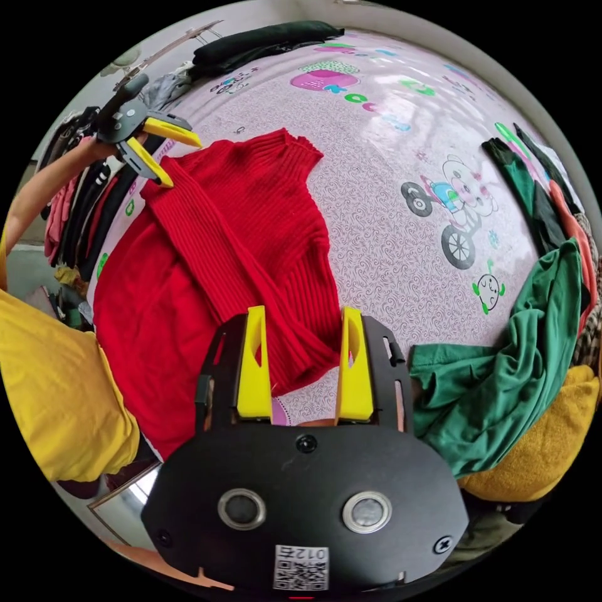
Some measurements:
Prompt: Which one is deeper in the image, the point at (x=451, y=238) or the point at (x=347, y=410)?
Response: point at (x=451, y=238)

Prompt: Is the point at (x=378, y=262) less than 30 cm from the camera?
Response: yes

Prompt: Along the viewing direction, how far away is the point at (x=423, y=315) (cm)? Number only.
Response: 15.6

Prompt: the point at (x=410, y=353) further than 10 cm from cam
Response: yes

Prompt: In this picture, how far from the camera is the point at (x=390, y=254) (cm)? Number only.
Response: 16.2

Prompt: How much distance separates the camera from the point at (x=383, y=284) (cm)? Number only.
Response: 16.5

